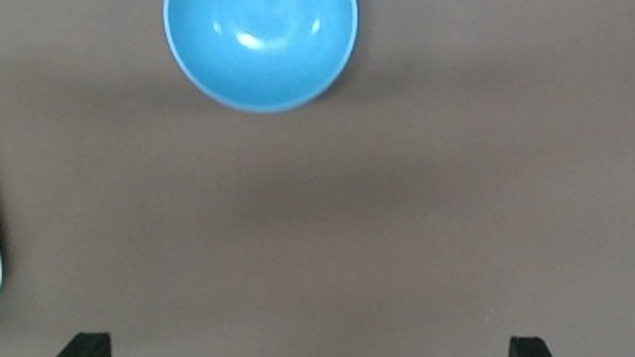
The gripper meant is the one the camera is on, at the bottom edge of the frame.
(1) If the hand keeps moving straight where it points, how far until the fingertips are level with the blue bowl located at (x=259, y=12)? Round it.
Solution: 35 cm
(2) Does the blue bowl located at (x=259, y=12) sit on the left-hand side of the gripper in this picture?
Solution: Yes
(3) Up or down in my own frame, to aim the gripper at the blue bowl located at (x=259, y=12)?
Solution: Up
